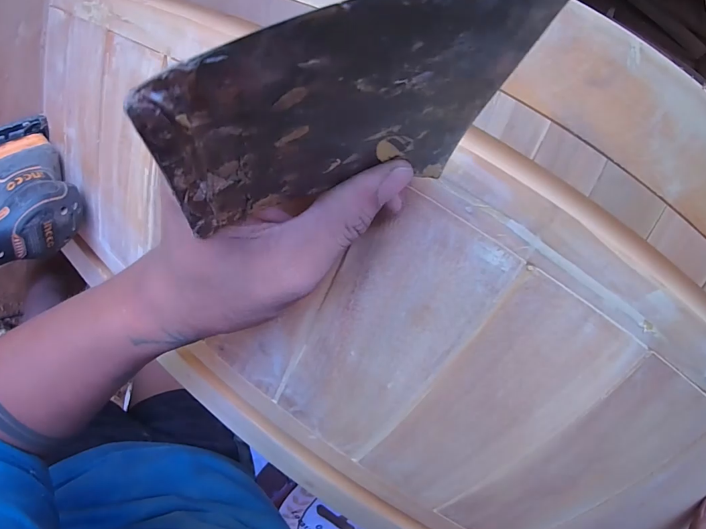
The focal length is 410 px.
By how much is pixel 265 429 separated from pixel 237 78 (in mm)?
317

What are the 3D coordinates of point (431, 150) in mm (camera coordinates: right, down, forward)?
(29, -41, 145)

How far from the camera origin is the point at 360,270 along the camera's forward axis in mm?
204

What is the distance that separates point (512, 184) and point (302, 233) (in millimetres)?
84

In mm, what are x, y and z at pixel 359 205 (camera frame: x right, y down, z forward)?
(2, -20, 140)

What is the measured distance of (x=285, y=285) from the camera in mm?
141

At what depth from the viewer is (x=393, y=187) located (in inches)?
5.72

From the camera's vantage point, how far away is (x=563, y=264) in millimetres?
156

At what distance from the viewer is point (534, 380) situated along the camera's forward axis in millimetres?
184

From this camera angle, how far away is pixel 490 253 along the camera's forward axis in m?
0.169

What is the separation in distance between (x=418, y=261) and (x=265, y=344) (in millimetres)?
131

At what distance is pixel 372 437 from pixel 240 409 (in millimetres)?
129

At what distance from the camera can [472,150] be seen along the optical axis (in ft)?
0.507

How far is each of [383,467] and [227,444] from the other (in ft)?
0.873

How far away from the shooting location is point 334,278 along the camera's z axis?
0.215 meters

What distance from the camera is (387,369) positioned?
0.740 ft

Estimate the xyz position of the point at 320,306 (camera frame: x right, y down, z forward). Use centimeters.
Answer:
(-1.8, 2.3, 22.8)
